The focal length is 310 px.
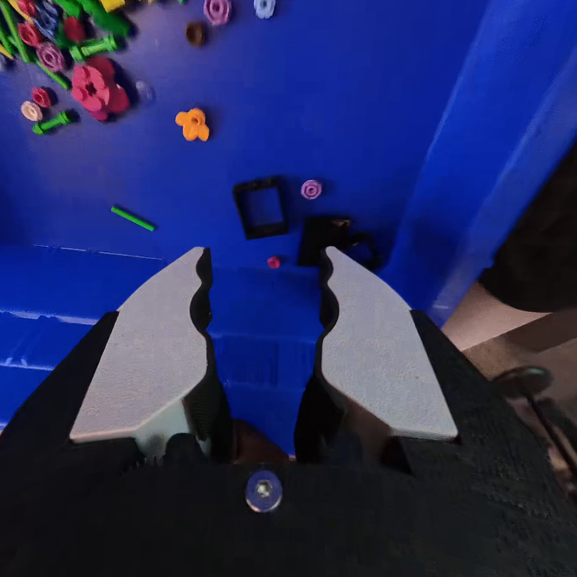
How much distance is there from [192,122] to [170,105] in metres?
0.01

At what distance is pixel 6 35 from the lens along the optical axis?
110mm

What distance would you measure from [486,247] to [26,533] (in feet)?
0.49

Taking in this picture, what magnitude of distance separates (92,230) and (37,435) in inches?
5.74

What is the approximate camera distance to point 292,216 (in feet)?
0.55

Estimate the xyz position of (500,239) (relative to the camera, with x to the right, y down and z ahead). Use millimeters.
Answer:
(79, -19, 123)

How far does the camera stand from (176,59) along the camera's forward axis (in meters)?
0.12

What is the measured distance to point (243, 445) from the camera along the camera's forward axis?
4.36 inches

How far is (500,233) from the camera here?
12.2 centimetres

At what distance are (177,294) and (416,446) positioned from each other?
73mm

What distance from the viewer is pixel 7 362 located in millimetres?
132

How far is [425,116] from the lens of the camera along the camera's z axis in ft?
0.45

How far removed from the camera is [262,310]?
0.17 meters

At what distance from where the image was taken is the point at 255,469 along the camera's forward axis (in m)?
0.05

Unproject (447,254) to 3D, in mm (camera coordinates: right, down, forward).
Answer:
(65, -15, 135)

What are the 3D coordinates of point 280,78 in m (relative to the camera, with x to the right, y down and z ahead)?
(-0.004, -0.087, 0.125)

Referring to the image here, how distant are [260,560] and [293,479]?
0.037 feet

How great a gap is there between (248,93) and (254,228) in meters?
0.07
